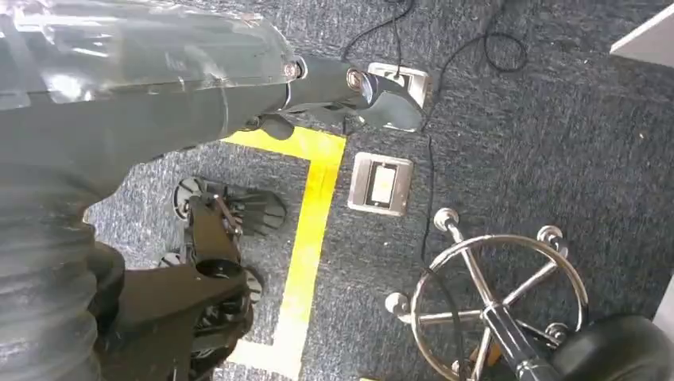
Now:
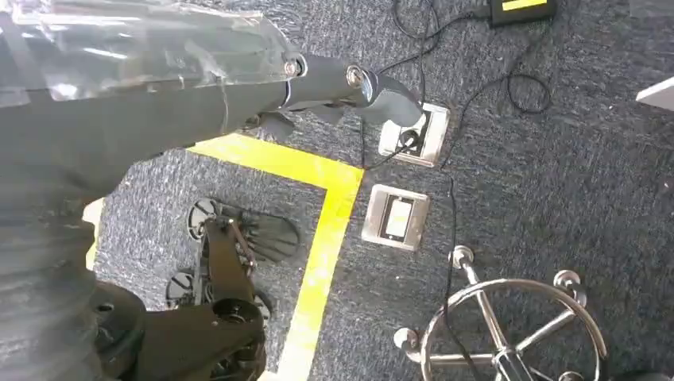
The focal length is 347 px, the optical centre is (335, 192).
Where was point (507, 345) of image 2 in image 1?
[494, 300]
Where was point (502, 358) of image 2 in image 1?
[490, 312]
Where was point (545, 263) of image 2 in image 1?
[528, 220]
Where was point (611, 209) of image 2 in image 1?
[590, 162]
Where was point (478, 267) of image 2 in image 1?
[464, 228]
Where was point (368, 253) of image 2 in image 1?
[355, 221]
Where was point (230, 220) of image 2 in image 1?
[215, 195]
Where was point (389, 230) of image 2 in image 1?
[374, 197]
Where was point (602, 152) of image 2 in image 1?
[579, 106]
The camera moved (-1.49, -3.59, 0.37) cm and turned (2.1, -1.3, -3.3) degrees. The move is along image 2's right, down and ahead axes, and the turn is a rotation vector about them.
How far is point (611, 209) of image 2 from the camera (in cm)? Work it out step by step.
Match in image 1: (590, 162)
Lens distortion: small
With the camera's turn undone = (590, 162) rotated by (-2.1, 1.3, 3.3) degrees = (603, 190)
Parallax in y = 190 - 209 = -19 px
Pixels from centre = 190 - 192 = -2 px
Depth = (focal length × move down - pixels from centre × move ahead) / parallax = (347 × (-3.59) - (-2) × 0.37) / (-19) = (-1245.73 - (-0.74)) / (-19) = -1244.99 / (-19) = 65.5 cm
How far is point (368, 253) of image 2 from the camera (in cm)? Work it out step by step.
Match in image 1: (355, 221)
Lens distortion: small
With the camera's turn undone = (355, 221) rotated by (-2.1, 1.3, 3.3) degrees = (361, 235)
Parallax in y = 235 - 253 = -18 px
Pixels from centre = 235 - 192 = 43 px
Depth = (focal length × move down - pixels from centre × move ahead) / parallax = (347 × (-3.59) - 43 × 0.37) / (-18) = (-1245.73 - 15.91) / (-18) = -1261.64 / (-18) = 70.1 cm
